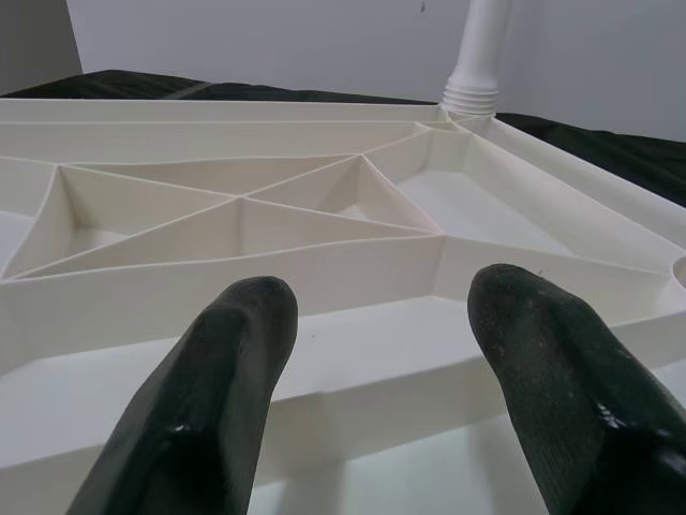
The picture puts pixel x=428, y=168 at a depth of 33 centimeters.
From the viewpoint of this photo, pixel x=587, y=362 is 6 centimeters away.
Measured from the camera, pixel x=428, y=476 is 13 centimeters away.
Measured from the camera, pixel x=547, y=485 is 7 centimeters away.
